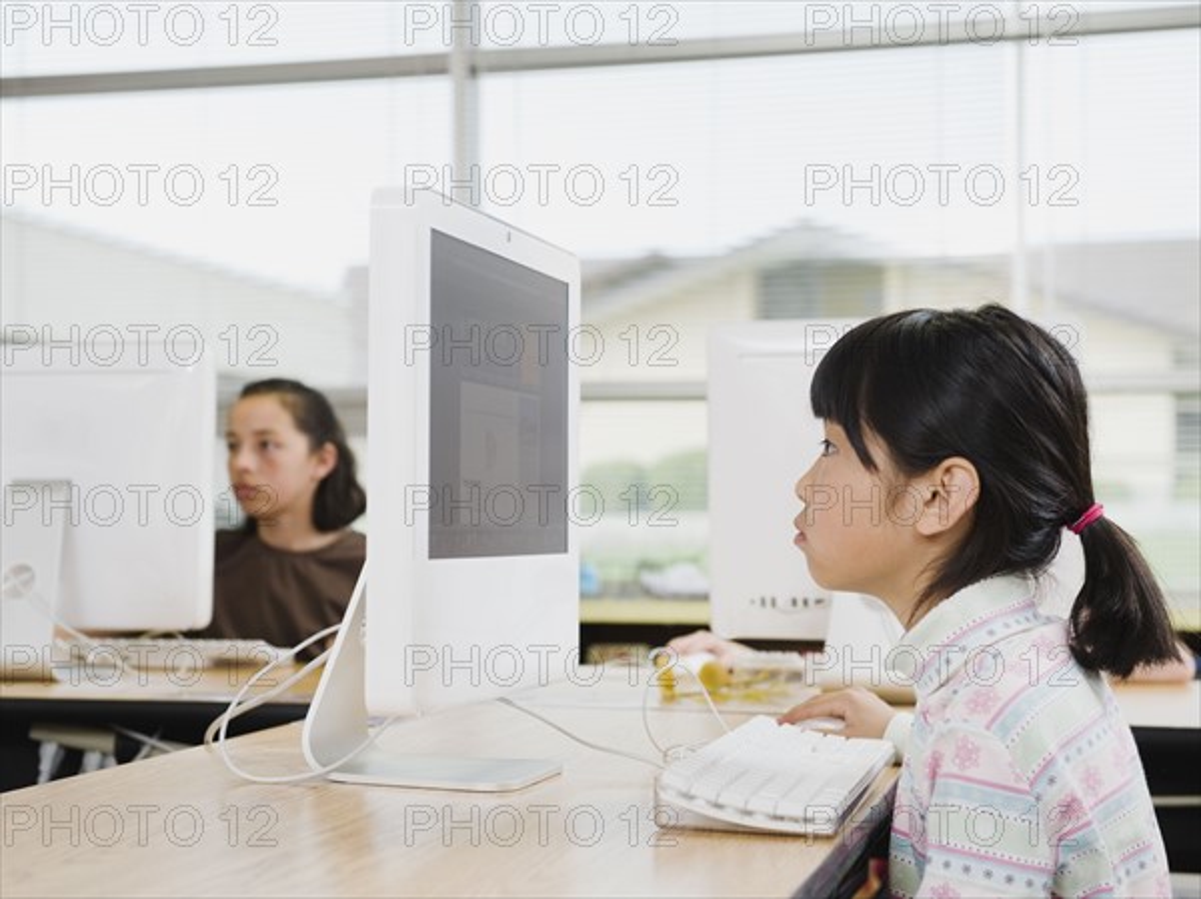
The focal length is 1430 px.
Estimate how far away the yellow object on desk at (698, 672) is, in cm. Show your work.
Opposite edges: (655, 675), (731, 673)
Real size ≈ 10.7 cm
Apparent size = √((731 − 655)² + (675 − 673)²) = 76 px
Distance from the camera = focal length × real size ÷ apparent size = 1430 × 10.7 ÷ 76 = 201.3 cm
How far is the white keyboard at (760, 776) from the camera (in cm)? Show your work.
Opposite edges: (664, 767), (873, 785)
Real size ≈ 16.4 cm
Apparent size = √((873 − 664)² + (785 − 767)²) = 210 px
Distance from the camera = focal length × real size ÷ apparent size = 1430 × 16.4 ÷ 210 = 111.7 cm
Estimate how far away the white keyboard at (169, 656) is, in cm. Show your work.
Opposite edges: (65, 653), (277, 653)
Real size ≈ 35.7 cm
Apparent size = 277 − 65 = 212 px
Distance from the camera = focal length × real size ÷ apparent size = 1430 × 35.7 ÷ 212 = 240.8 cm
